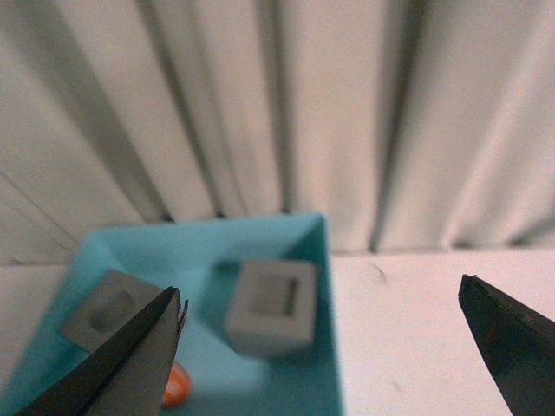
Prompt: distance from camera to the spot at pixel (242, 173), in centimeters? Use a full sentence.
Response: The distance between the lens and the spot at pixel (242, 173) is 36.2 cm.

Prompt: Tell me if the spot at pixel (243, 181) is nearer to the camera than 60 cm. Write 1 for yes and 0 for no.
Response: 1

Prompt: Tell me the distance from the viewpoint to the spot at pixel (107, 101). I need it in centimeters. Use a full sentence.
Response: The z-distance from the camera to the spot at pixel (107, 101) is 32.2 cm.

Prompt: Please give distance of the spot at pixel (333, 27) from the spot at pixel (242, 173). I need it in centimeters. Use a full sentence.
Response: Between the spot at pixel (333, 27) and the spot at pixel (242, 173), the distance is 16.8 cm.

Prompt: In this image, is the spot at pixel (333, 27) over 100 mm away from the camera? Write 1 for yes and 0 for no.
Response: 1

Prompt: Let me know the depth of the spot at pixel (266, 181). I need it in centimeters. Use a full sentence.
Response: Relative to the camera, the spot at pixel (266, 181) sits at a depth of 36.6 cm.

